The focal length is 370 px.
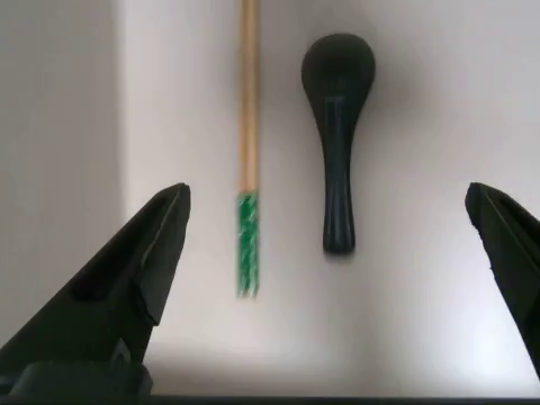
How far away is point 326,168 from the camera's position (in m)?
0.238

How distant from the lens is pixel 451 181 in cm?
24.7

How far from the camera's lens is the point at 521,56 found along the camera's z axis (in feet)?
0.749

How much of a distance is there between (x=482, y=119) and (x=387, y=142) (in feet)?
0.213

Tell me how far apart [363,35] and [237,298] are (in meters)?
0.213

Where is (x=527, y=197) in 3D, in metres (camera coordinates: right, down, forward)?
(0.175, -0.003, 0.235)

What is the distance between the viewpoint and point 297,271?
0.278 meters

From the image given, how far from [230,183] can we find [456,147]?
162 millimetres

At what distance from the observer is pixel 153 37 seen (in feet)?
0.869

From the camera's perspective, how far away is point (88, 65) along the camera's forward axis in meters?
0.246

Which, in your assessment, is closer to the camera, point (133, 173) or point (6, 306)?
point (6, 306)

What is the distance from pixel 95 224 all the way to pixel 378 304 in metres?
0.208

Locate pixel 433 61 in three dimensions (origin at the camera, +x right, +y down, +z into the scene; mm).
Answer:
(112, -97, 242)

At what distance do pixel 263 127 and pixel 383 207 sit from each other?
4.05 inches

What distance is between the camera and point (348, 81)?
0.725 ft

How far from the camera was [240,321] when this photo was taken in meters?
0.292

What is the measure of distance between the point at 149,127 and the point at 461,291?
0.837ft

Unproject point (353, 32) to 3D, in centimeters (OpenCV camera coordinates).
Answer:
(5.7, -11.6, 24.6)

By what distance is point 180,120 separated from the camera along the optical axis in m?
0.272
